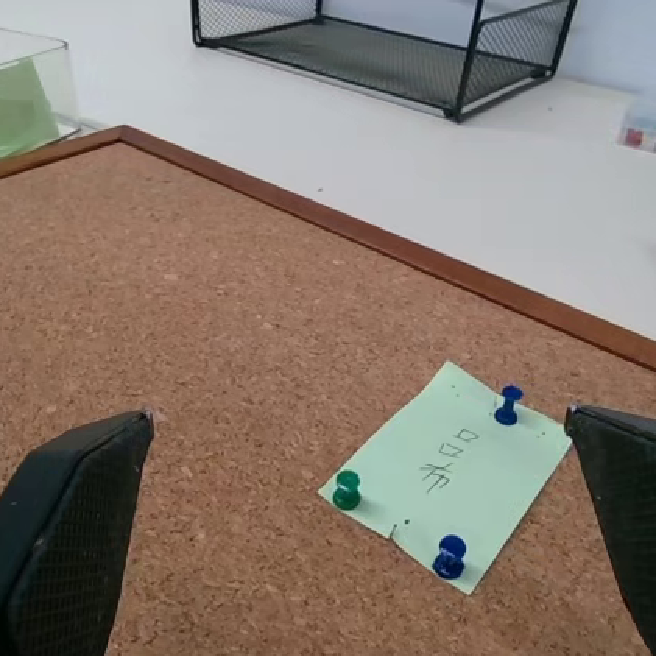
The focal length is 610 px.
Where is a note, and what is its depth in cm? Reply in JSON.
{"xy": [447, 476], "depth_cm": 18.6}
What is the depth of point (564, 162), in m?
0.413
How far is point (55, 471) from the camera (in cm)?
7.3
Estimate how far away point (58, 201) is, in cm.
31.0
